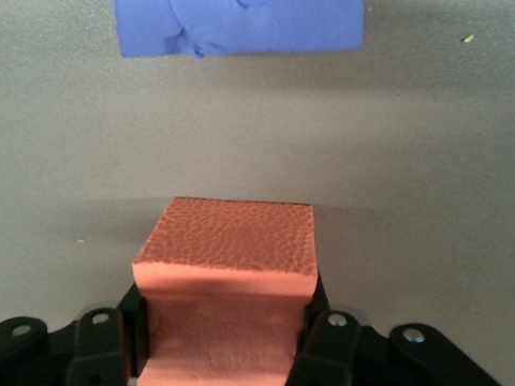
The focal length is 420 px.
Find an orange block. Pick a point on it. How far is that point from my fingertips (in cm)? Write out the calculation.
Where the fingertips would meet: at (231, 299), depth: about 16.4 cm
Orange block: at (224, 270), depth: about 12.9 cm
Forward = object depth - fingertip depth = 12.9 - 16.4 = -3.5 cm
Right of the fingertips: about 0.0 cm
Down from the fingertips: about -2.2 cm
Distance = sqrt(forward^2 + right^2 + down^2) = sqrt((-3.5)^2 + 0.0^2 + (-2.2)^2) = 4.1 cm
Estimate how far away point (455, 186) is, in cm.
17.1
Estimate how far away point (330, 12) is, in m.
0.100
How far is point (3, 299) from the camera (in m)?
0.198
